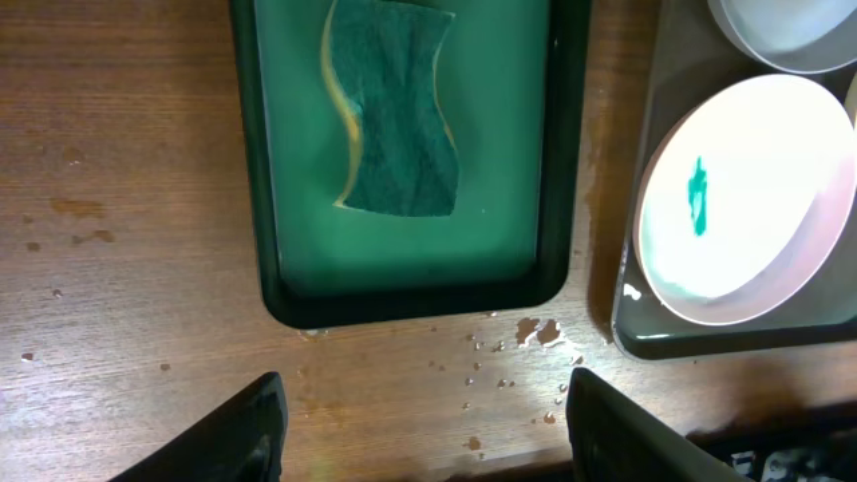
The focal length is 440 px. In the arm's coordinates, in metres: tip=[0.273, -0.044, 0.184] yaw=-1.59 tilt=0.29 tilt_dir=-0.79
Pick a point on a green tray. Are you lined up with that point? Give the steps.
Green tray: at (358, 267)
Where the gripper would land: (366, 219)
Offset right in the image ≈ -0.006 m
Offset up in the image ≈ -0.031 m
Image right, in the arm's axes = (cos(yaw), sin(yaw)) = (cos(-1.59), sin(-1.59)) = (-0.019, -1.000)
Image up, in the arm's axes = (-sin(yaw), cos(yaw)) = (1.000, -0.019)
Move = offset right × image right + offset up × image up = -0.006 × (-0.019, -1.000) + (-0.031) × (1.000, -0.019) = (-0.031, 0.007) m
Target = tip + move = (0.273, -0.044) + (-0.031, 0.007) = (0.242, -0.037) m
Distance to move = √((-0.031)² + 0.007²) = 0.032 m
Lined up (within 0.02 m)? 0.032 ≥ 0.02, so no
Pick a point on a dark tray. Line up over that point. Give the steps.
Dark tray: at (698, 66)
Where the gripper would land: (366, 219)
Offset right in the image ≈ 0.233 m
Offset up in the image ≈ 0.104 m
Image right, in the arm's axes = (cos(yaw), sin(yaw)) = (cos(-1.59), sin(-1.59)) = (-0.019, -1.000)
Image up, in the arm's axes = (-sin(yaw), cos(yaw)) = (1.000, -0.019)
Move = offset right × image right + offset up × image up = 0.233 × (-0.019, -1.000) + 0.104 × (1.000, -0.019) = (0.100, -0.235) m
Target = tip + move = (0.273, -0.044) + (0.100, -0.235) = (0.373, -0.279) m
Distance to move = √(0.100² + (-0.235)²) = 0.255 m
Lined up before moving (within 0.02 m)? 0.255 ≥ 0.02, so no
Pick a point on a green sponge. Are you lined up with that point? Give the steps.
Green sponge: at (382, 40)
Where the gripper would land: (366, 219)
Offset right in the image ≈ 0.008 m
Offset up in the image ≈ 0.102 m
Image right, in the arm's axes = (cos(yaw), sin(yaw)) = (cos(-1.59), sin(-1.59)) = (-0.019, -1.000)
Image up, in the arm's axes = (-sin(yaw), cos(yaw)) = (1.000, -0.019)
Move = offset right × image right + offset up × image up = 0.008 × (-0.019, -1.000) + 0.102 × (1.000, -0.019) = (0.102, -0.010) m
Target = tip + move = (0.273, -0.044) + (0.102, -0.010) = (0.375, -0.054) m
Distance to move = √(0.102² + (-0.010)²) = 0.102 m
Lined up (within 0.02 m)? 0.102 ≥ 0.02, so no
